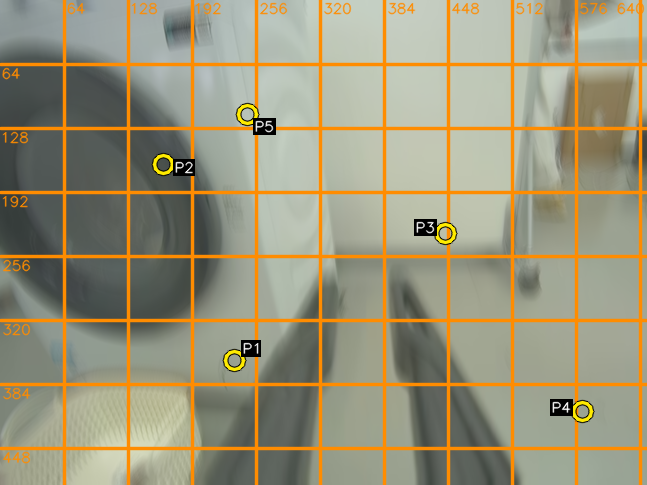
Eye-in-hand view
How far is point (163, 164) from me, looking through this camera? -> 51.0 centimeters
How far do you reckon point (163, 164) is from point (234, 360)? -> 39.4 centimeters
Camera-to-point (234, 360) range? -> 68.7 centimeters
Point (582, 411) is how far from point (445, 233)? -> 68.7 centimeters
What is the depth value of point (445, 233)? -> 116.8 centimeters
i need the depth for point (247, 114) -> 50.2 centimeters
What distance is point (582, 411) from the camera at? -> 59.3 centimeters
